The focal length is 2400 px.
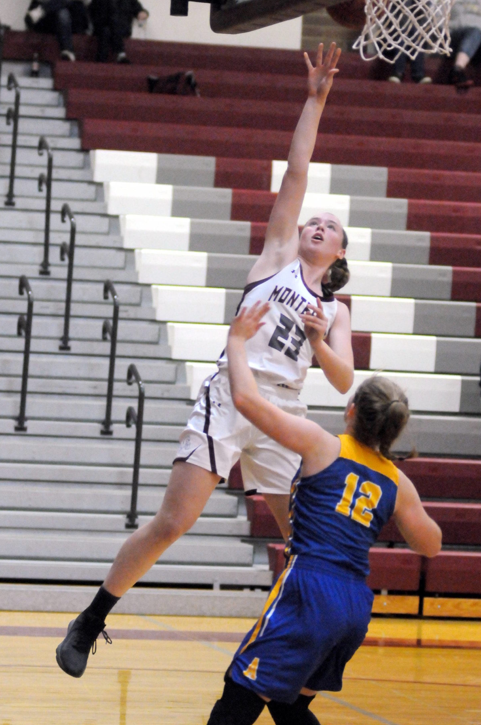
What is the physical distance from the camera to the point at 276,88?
19929 mm

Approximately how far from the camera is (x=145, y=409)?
47.2ft

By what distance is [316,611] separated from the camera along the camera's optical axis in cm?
570

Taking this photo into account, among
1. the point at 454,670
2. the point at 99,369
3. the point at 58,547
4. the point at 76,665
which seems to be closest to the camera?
the point at 76,665

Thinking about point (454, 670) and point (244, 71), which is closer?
point (454, 670)

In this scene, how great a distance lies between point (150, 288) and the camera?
16.0 meters

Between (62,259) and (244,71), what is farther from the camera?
(244,71)

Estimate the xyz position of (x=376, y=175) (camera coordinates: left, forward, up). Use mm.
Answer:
(-1028, 18122, 1414)

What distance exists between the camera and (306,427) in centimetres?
572

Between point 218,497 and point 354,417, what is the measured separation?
7620 mm

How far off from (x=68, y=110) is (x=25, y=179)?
135 cm

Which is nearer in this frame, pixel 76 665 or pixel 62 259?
pixel 76 665

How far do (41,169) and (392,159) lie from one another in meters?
2.85

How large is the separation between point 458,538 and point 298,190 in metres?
6.05

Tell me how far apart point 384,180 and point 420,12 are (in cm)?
129

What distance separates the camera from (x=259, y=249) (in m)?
16.6

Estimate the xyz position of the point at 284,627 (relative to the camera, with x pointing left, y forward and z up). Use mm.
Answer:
(-105, 5710, -628)

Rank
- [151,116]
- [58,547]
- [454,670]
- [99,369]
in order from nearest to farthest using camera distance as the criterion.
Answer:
[454,670]
[58,547]
[99,369]
[151,116]

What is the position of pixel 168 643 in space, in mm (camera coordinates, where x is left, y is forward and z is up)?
(317, 10617, -1240)

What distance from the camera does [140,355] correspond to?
600 inches

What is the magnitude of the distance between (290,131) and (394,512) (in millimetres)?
12737

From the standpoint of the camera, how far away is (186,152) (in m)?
18.0

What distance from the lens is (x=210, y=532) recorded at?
1321 cm
